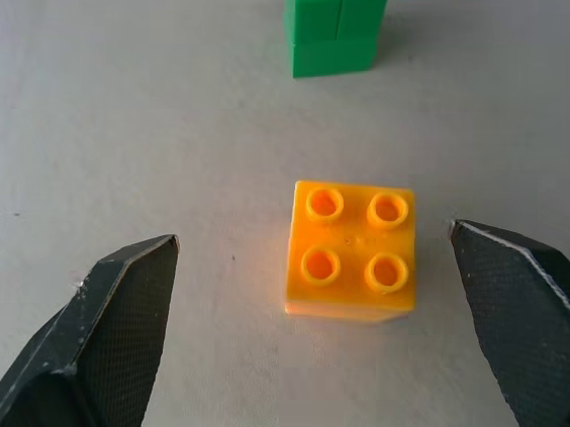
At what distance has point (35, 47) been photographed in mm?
175

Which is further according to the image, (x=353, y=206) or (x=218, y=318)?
(x=218, y=318)

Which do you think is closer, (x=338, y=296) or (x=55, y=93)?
(x=338, y=296)

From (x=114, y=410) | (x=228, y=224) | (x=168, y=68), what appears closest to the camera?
(x=114, y=410)

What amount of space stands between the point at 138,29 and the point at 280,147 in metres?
0.088

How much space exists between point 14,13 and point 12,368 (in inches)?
7.52

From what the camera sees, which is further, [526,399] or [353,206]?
[353,206]

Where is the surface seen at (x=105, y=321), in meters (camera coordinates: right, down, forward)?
(-0.029, 0.018, 0.064)

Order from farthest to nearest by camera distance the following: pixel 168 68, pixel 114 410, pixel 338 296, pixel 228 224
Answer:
1. pixel 168 68
2. pixel 228 224
3. pixel 338 296
4. pixel 114 410

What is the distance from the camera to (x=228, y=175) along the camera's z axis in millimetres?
151

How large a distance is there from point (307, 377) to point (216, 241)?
55 mm

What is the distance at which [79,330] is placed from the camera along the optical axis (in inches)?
2.39

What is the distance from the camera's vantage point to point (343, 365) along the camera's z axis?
0.125 metres

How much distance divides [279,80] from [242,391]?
120mm

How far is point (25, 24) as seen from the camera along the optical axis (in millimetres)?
180

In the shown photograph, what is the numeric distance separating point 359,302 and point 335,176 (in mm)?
63

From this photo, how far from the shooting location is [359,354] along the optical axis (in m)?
0.126

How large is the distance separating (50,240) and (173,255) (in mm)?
68

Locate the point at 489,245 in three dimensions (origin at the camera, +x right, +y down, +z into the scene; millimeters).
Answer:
(44, 7, 86)

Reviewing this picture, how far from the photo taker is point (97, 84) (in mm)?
167

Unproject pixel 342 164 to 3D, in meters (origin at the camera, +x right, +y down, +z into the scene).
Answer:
(0.022, -0.019, 0.152)

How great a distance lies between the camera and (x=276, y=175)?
0.151m

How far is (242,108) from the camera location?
6.38 inches
